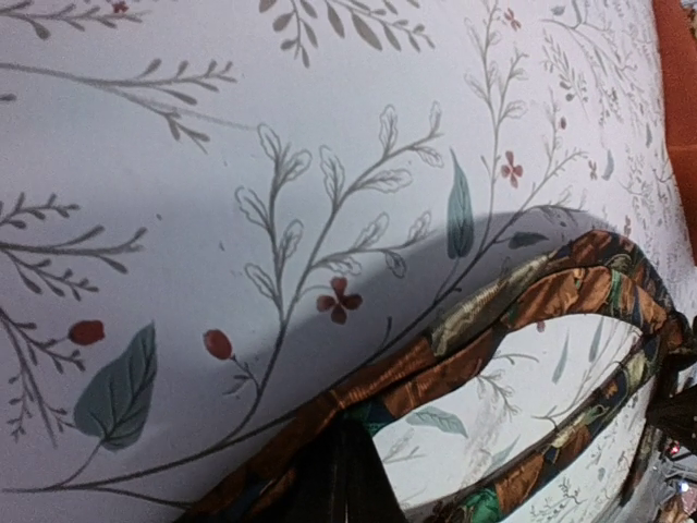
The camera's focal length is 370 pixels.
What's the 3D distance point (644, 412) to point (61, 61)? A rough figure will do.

47 cm.

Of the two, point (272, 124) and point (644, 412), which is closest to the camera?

Point (272, 124).

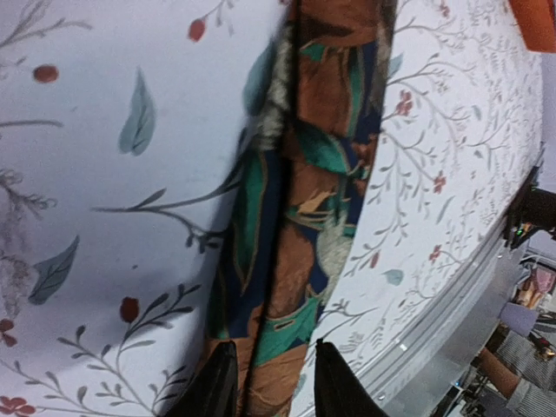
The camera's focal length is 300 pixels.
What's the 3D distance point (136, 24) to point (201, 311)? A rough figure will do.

11 cm.

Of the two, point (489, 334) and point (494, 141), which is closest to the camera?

Point (494, 141).

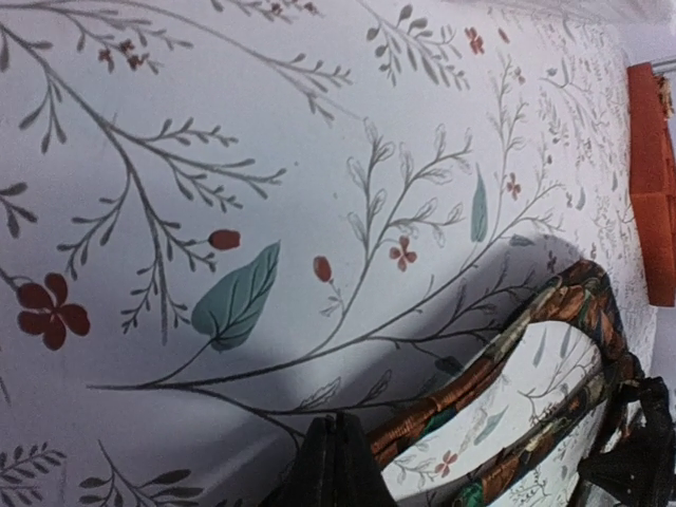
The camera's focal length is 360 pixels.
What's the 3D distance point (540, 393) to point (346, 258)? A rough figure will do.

17 cm.

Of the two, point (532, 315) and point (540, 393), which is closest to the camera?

Point (532, 315).

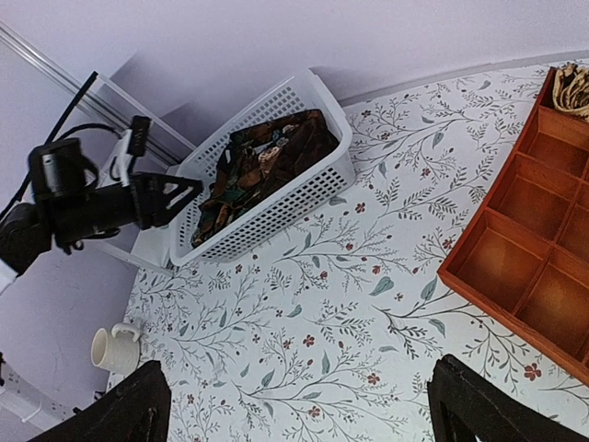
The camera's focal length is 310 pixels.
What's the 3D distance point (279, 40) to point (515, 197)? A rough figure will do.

46 cm.

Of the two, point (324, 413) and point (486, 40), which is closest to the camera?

Point (324, 413).

